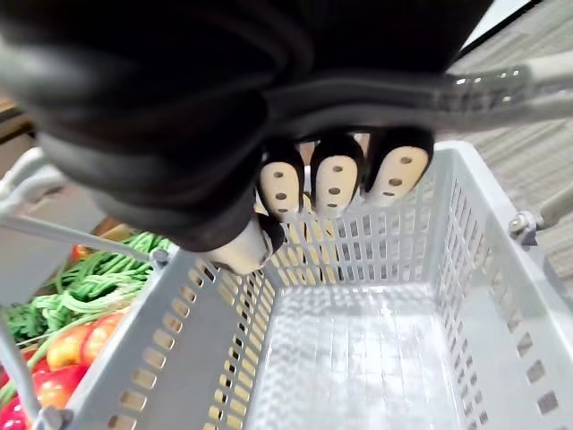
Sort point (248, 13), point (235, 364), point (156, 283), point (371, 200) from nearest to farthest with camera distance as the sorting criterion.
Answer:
point (248, 13) < point (371, 200) < point (156, 283) < point (235, 364)

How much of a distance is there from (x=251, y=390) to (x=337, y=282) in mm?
168

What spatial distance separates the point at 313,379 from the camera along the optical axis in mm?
309

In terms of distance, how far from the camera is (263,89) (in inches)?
2.37

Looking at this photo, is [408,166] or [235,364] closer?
[408,166]

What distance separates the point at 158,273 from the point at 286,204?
153 millimetres

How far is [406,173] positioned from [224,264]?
0.231ft

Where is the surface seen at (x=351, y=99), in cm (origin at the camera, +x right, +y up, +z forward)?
(1.7, 3.0, 6.5)

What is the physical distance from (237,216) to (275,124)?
0.088 feet

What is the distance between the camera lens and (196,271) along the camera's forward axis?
0.245 metres

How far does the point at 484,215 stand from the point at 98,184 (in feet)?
0.664

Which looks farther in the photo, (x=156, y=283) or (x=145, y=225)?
(x=156, y=283)

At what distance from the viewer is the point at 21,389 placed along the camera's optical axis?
0.422 ft

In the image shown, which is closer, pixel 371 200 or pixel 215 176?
pixel 215 176

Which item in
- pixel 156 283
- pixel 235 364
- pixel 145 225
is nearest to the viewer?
pixel 145 225

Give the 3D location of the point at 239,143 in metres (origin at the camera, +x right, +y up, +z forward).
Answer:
(-0.009, 0.018, 0.060)

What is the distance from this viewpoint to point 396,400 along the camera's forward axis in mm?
272

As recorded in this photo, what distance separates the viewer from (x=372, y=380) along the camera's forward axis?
0.955 feet

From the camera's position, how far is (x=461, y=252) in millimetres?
224

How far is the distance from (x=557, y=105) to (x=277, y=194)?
7.6 cm

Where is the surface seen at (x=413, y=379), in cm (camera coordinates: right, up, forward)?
(13.8, -15.9, 27.9)

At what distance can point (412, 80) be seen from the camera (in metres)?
0.062

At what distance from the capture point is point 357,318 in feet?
1.106
